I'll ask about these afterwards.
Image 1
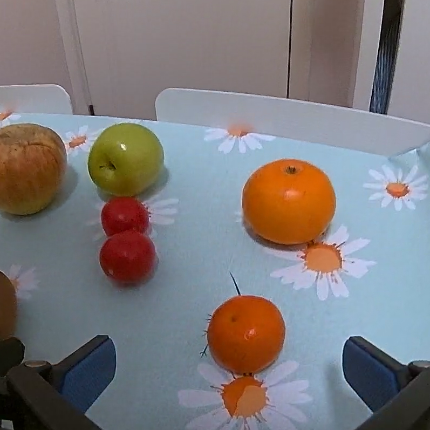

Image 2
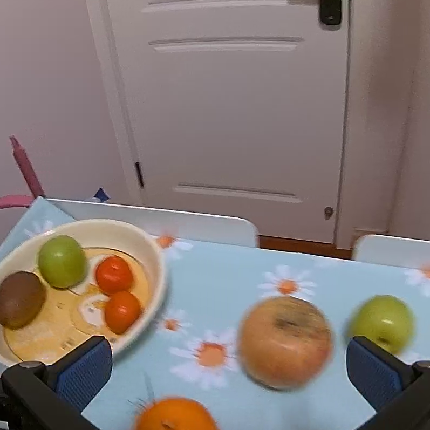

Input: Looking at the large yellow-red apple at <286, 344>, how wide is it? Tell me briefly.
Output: The real-world width of the large yellow-red apple at <286, 344> is close to 7.2 centimetres.
